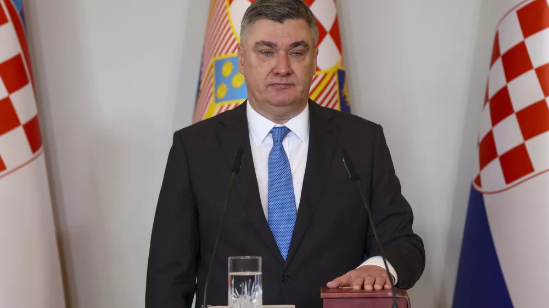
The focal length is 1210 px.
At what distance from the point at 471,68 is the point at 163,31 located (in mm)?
1619

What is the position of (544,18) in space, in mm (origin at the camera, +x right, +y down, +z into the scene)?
(1075, -541, 4828)

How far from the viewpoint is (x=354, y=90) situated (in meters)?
6.38

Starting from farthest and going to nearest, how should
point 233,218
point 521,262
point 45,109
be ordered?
1. point 45,109
2. point 521,262
3. point 233,218

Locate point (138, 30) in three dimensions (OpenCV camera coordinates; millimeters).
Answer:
(-696, -632, 6187)

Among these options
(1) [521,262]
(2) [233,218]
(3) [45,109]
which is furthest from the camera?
(3) [45,109]

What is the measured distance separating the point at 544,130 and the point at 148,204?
7.33 ft

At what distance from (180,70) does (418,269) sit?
10.1 feet

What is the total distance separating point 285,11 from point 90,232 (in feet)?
8.76

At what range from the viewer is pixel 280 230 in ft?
11.4

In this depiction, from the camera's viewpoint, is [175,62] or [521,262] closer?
[521,262]

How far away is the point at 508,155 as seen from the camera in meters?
4.96

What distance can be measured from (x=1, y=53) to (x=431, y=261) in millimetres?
2669

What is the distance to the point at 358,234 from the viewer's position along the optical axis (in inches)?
144

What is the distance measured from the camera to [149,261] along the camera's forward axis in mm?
3648

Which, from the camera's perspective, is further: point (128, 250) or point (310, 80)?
point (128, 250)

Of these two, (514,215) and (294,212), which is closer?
(294,212)

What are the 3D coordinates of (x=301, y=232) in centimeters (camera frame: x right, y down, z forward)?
(8, 22, 340)

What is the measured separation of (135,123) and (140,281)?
80 cm

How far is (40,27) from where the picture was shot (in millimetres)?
5977

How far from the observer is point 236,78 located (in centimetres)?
524

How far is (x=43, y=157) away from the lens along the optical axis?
5.13m

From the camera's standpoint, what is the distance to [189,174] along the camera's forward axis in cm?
370
